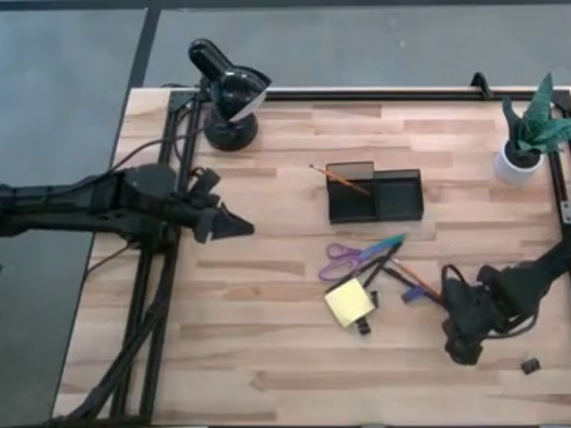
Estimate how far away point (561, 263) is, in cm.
68.7
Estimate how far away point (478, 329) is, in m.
0.75
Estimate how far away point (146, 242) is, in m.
0.91
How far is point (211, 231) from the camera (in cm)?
77.1
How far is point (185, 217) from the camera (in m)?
0.82
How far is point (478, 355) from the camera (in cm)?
84.6
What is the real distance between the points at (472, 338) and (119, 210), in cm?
59.9
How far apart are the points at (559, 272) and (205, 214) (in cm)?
55.1
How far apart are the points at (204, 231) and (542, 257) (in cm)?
52.7
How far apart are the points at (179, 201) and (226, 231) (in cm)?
9.7
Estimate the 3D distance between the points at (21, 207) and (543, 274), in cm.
84.0
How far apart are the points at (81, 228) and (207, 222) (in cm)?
30.0
